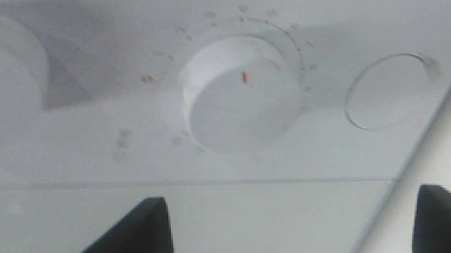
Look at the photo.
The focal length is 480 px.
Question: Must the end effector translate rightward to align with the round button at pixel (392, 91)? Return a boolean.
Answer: true

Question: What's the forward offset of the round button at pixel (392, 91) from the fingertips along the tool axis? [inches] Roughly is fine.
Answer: about 3 inches

